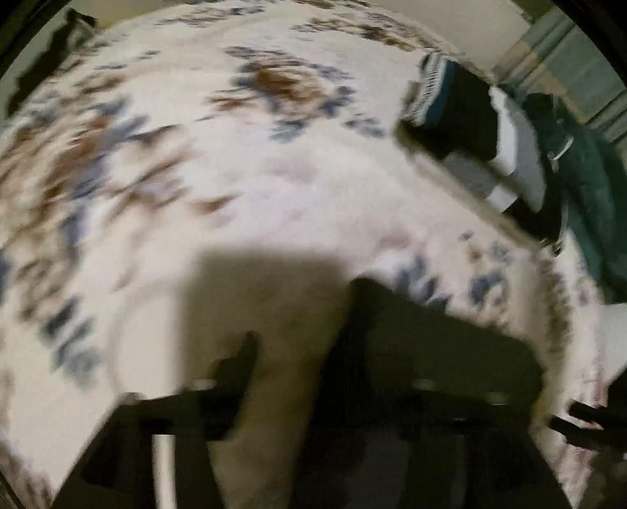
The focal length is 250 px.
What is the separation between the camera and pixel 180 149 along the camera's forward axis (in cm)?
17.6

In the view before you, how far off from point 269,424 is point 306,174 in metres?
0.186

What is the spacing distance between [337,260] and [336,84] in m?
0.235

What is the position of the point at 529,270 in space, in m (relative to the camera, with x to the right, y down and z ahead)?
(0.313, 0.018, 0.267)

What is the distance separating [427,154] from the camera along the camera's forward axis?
247 millimetres

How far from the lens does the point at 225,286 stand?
15.2 cm

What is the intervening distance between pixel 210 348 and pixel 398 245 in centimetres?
16.2

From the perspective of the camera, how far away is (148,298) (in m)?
0.134

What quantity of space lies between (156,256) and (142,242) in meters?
0.016

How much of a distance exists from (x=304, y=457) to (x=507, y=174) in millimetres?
317

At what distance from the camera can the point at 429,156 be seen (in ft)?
0.808

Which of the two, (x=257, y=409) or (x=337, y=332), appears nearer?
(x=257, y=409)

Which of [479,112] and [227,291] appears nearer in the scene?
[227,291]

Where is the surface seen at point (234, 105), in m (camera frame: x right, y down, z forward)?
(-0.076, -0.147, 0.208)

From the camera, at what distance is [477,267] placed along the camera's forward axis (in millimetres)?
228

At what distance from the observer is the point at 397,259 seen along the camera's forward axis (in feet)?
0.651

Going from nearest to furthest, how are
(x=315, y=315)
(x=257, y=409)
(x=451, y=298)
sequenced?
(x=257, y=409)
(x=315, y=315)
(x=451, y=298)

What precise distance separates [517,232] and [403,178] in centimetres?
19.0

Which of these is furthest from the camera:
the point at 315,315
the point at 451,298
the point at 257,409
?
the point at 451,298

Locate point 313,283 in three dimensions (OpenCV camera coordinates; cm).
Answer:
(0.0, 1.9, 17.1)

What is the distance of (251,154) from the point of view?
19.2 centimetres

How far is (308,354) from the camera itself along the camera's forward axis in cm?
15.3
